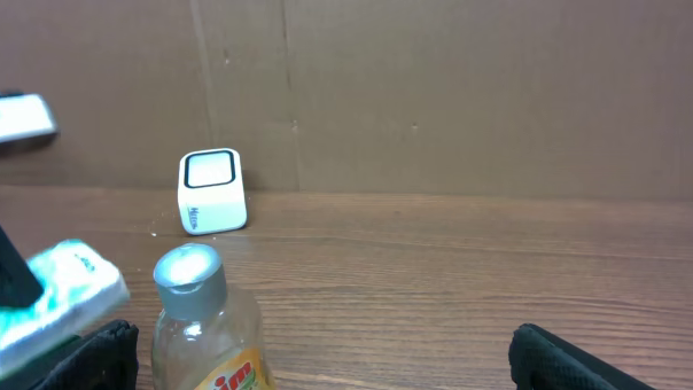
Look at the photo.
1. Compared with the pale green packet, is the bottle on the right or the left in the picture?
Right.
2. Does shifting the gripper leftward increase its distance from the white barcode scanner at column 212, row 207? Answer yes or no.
No.
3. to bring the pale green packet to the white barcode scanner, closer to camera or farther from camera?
Farther.
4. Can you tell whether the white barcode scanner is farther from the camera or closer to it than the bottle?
Farther.
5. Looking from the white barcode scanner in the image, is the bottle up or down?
Down.
